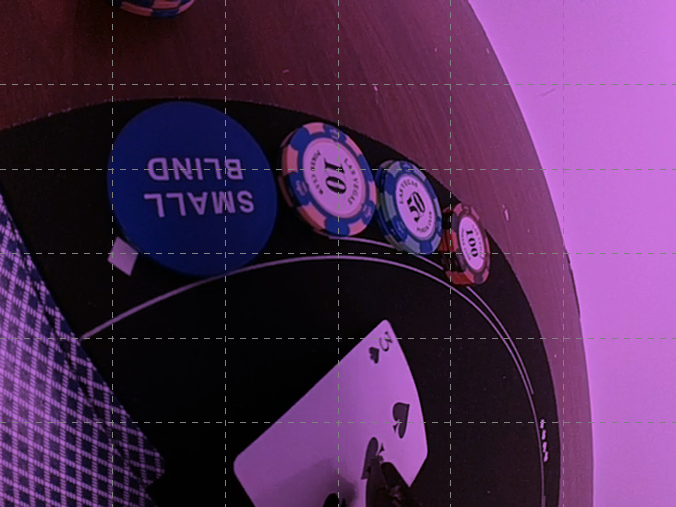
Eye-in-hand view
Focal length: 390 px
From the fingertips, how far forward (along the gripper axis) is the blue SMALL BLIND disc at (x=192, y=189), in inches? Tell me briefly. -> Estimated 1.2 inches.
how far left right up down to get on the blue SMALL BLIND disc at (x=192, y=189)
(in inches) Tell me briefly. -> 1.3 inches to the left and 2.7 inches up, roughly.
